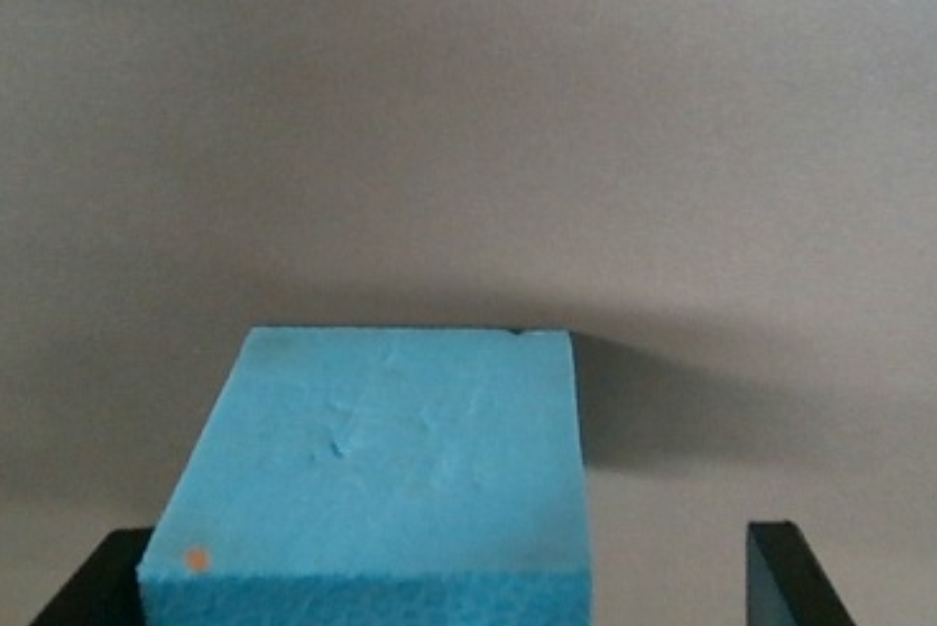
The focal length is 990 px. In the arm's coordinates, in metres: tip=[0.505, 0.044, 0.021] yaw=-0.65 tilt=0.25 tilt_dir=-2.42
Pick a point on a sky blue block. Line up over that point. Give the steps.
Sky blue block: pixel (368, 568)
Going straight down, the gripper lands at: (459, 537)
Error right in the picture ≈ -0.007 m
Error up in the picture ≈ 0.026 m, after correcting for the viewing angle (in raw pixels, the point is below the landing spot)
Picture right, in the arm's axes = (cos(yaw), sin(yaw)) = (cos(-0.65), sin(-0.65)) = (0.796, -0.605)
Picture up, in the arm's axes = (-sin(yaw), cos(yaw)) = (0.605, 0.796)
Move = error right · picture right + error up · picture up = -0.007 · (0.796, -0.605) + 0.026 · (0.605, 0.796) = (0.010, 0.025) m
Target = tip + move = (0.505, 0.044) + (0.010, 0.025) = (0.515, 0.069) m
Length of the move = √(0.010² + 0.025²) = 0.027 m
Lined up already (within 0.02 m)? 0.027 ≥ 0.02, so no
